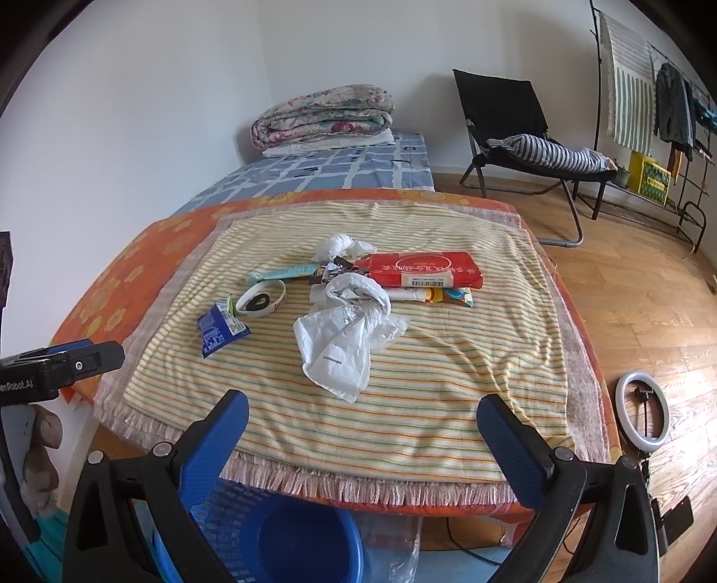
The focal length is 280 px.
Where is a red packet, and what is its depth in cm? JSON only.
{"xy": [449, 268], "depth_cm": 31.9}
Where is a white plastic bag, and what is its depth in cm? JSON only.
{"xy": [337, 337], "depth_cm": 26.3}
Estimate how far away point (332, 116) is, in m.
1.107
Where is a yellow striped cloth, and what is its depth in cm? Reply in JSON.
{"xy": [412, 426], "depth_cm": 22.6}
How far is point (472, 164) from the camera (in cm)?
109.7
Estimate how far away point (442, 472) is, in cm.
19.3
